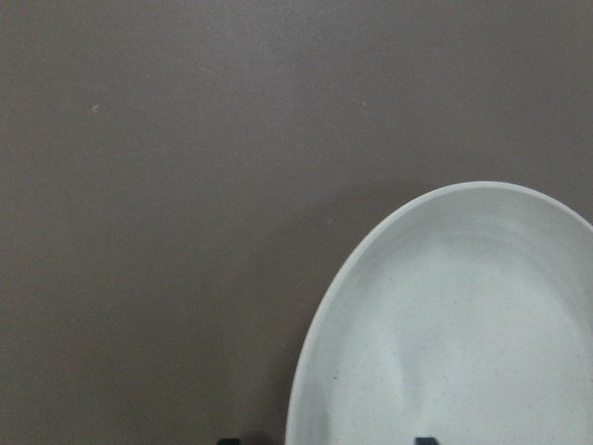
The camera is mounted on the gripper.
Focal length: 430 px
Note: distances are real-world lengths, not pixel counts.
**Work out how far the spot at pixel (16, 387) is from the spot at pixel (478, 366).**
7.2 inches

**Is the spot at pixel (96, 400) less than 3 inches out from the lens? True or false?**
False

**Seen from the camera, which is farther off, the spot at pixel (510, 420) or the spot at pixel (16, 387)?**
The spot at pixel (510, 420)

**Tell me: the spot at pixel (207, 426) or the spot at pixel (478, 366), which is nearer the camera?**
The spot at pixel (207, 426)

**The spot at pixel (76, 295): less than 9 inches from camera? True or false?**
True

